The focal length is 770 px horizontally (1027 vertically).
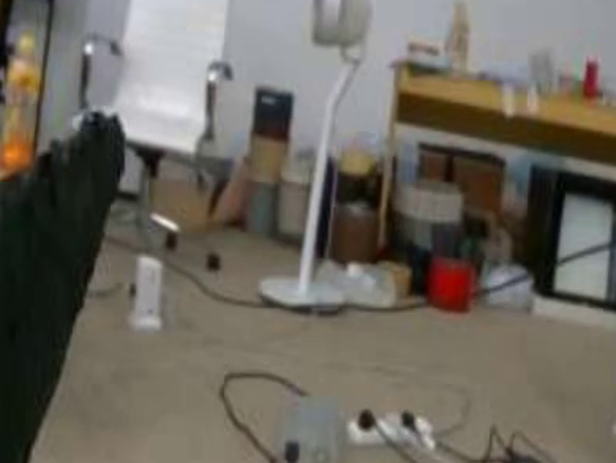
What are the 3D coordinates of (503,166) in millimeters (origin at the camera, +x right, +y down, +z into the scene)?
(1046, -263, 3966)

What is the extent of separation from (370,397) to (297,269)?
1.27 m

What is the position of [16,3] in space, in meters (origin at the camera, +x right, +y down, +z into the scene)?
(-1.584, -0.953, 4.325)

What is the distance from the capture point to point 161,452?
5.428 feet

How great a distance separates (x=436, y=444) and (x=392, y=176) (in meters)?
1.91

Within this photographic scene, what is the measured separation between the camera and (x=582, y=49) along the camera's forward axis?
13.998 ft

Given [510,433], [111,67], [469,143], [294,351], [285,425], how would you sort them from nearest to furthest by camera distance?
1. [285,425]
2. [510,433]
3. [294,351]
4. [111,67]
5. [469,143]

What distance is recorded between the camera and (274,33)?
4.35 metres

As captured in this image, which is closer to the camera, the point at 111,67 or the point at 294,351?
the point at 294,351

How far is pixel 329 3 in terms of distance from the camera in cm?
270.1

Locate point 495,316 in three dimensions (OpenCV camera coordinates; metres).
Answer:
(0.796, 0.260, 3.178)

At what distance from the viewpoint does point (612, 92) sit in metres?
3.52

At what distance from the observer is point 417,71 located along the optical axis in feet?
11.51

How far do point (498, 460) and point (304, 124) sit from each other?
107.76 inches

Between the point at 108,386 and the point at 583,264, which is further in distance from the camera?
the point at 583,264

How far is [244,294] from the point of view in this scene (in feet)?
9.46

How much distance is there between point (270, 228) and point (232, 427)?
7.174ft

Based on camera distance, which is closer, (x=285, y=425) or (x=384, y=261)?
(x=285, y=425)

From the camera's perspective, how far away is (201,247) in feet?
11.49

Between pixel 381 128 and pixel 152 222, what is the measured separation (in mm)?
1356

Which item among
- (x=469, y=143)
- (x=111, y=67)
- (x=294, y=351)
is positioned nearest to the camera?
(x=294, y=351)

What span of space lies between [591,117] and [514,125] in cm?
39.1

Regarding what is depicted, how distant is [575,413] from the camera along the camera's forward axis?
7.346ft
